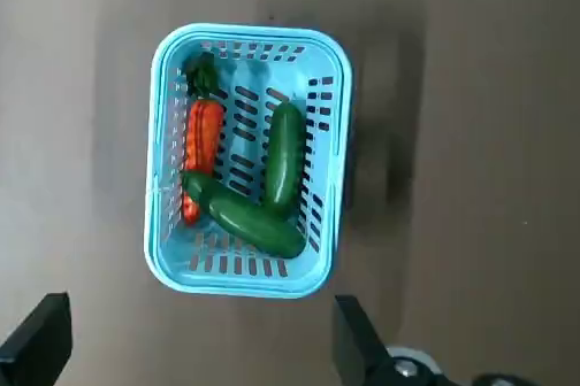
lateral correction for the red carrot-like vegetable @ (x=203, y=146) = left
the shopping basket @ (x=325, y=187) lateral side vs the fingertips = right
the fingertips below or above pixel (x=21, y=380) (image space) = above
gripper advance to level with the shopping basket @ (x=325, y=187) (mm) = 321
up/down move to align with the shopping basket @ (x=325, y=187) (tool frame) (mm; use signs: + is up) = -30
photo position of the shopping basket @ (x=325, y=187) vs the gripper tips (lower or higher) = higher
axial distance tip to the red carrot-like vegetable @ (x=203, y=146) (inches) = 16.1
